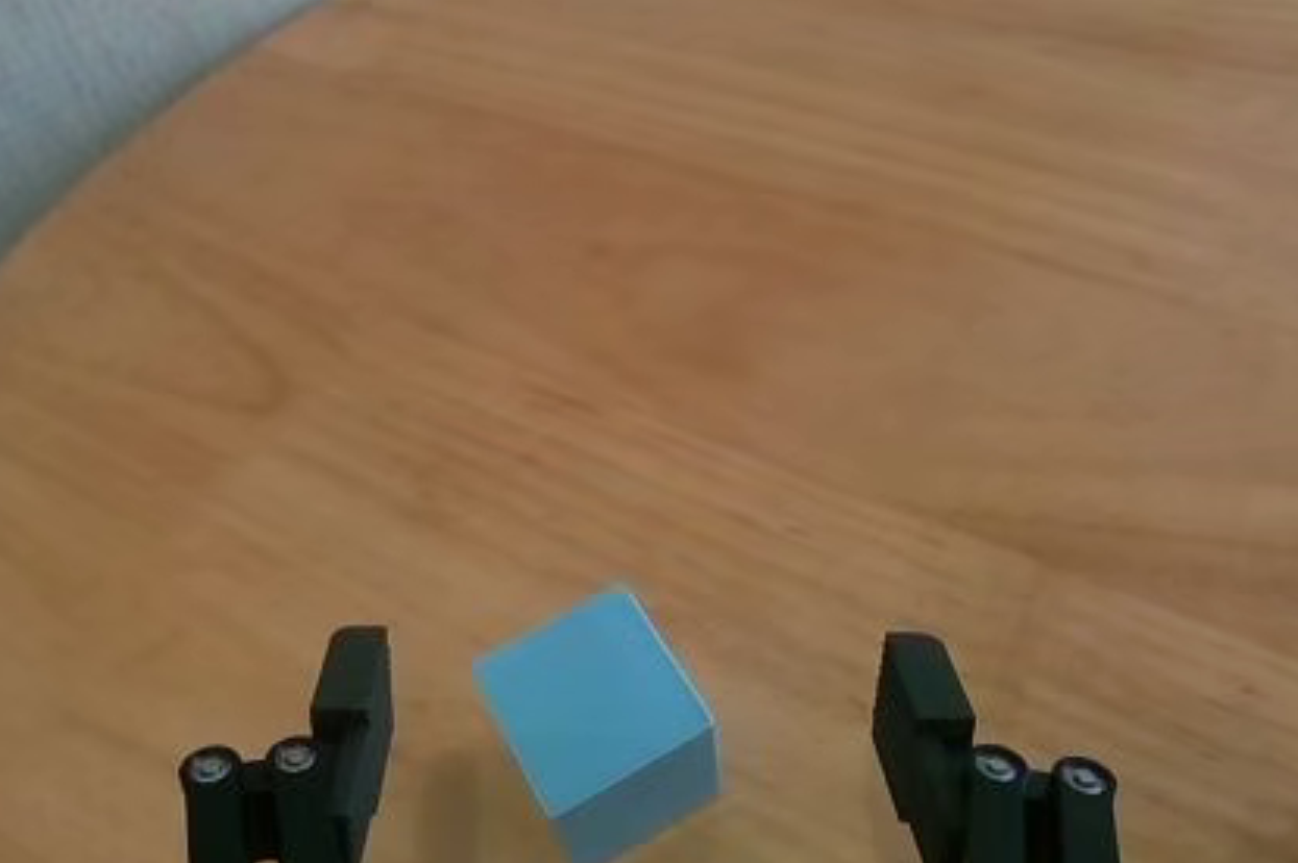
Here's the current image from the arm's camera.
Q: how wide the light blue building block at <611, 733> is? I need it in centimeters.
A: Best guess: 3.0 cm.
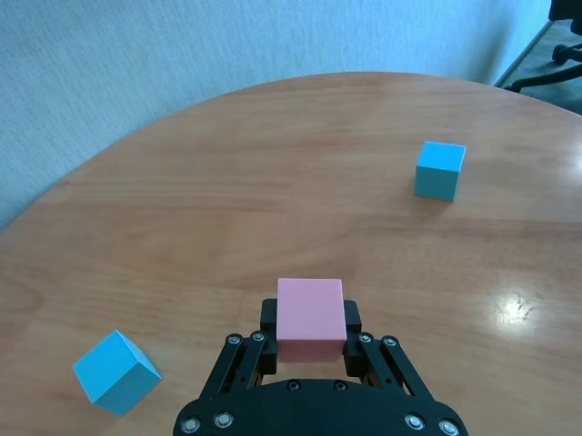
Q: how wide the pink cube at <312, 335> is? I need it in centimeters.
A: Best guess: 2.8 cm.
